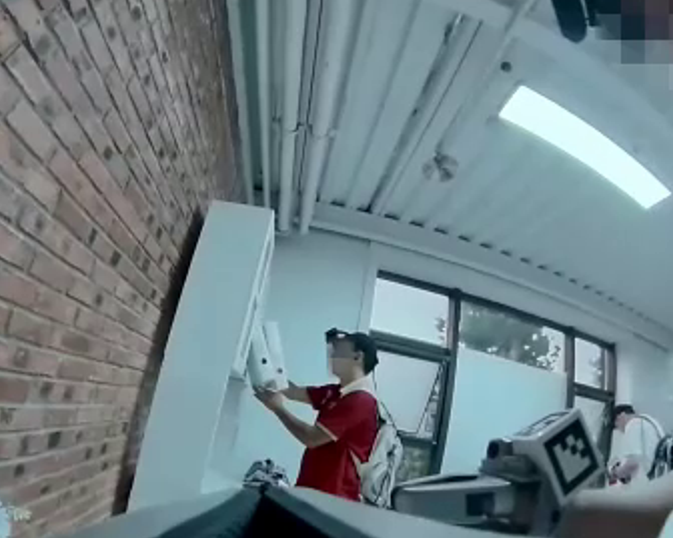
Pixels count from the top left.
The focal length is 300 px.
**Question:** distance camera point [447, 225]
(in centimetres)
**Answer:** Around 282.2 cm.

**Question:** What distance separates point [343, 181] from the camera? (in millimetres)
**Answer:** Around 2513 mm.

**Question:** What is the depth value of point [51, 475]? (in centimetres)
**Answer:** Around 38.0 cm.

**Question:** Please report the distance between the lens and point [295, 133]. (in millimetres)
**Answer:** Around 1616 mm.

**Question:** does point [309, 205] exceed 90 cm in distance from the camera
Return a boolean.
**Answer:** True

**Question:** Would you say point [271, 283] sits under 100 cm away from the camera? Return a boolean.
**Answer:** False

